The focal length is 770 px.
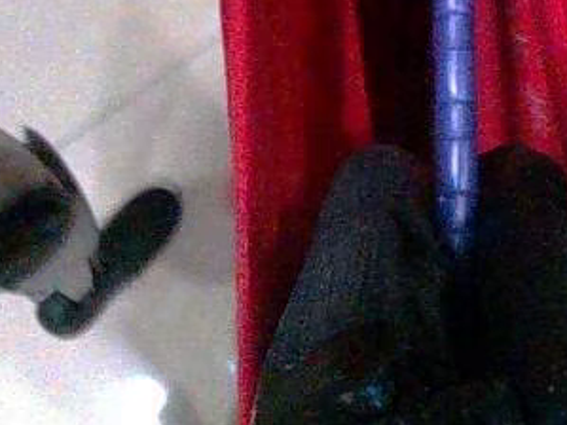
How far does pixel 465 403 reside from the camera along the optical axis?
0.201 ft

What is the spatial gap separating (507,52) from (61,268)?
0.558 meters

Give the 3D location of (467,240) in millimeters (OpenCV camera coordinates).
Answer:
(19, 3, 78)

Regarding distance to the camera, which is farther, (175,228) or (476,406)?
(175,228)

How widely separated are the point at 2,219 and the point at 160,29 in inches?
16.20

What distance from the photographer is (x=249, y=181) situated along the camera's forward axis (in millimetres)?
96

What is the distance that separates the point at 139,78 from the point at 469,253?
2.648ft

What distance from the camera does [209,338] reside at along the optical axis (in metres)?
0.798

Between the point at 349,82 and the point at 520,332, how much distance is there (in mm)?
61

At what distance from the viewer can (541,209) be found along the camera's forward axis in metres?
0.075

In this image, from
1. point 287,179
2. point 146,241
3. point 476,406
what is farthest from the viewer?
point 146,241

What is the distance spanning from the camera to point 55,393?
0.808 m

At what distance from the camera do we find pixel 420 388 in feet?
0.205

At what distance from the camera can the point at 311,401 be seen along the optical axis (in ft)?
0.206

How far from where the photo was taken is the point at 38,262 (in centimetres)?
53.3

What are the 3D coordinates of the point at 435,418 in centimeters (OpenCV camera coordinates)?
(1.2, 1.6, 6.0)

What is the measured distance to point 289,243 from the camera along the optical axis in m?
0.091

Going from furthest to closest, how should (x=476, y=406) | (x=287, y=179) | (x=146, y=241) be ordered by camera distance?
1. (x=146, y=241)
2. (x=287, y=179)
3. (x=476, y=406)

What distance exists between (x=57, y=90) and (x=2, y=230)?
385 millimetres

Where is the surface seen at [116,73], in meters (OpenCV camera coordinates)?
(-0.179, -0.152, 0.854)

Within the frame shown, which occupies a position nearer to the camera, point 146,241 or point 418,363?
point 418,363

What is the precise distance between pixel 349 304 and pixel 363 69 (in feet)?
0.195
